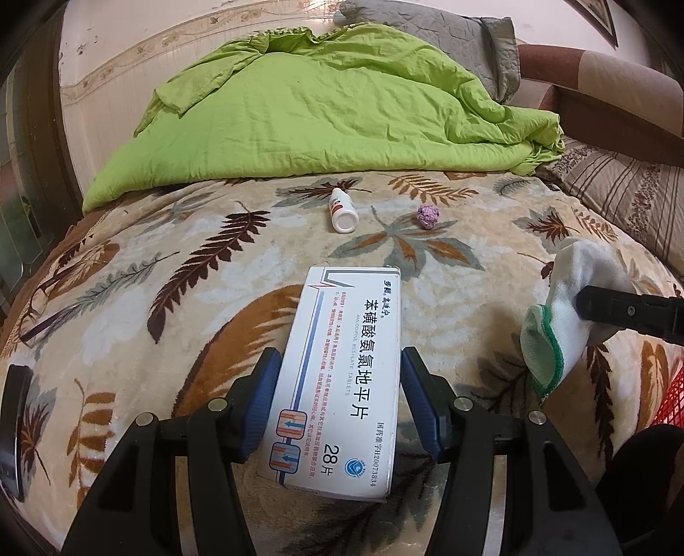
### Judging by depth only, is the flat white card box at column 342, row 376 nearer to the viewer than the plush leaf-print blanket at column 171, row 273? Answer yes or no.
Yes.

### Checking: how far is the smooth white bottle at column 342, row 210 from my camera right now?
It's about 27.7 centimeters away.

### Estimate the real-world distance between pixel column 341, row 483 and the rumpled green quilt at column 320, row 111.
Looks like 60.6 centimeters.

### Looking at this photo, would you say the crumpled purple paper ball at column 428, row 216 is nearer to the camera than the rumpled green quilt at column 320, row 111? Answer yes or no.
Yes.

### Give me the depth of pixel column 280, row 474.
Pixel column 280, row 474 sits about 7.6 centimeters away.

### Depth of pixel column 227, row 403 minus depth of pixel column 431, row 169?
Depth difference is -40.3 centimeters.

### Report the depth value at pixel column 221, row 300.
About 20.2 centimeters from the camera.

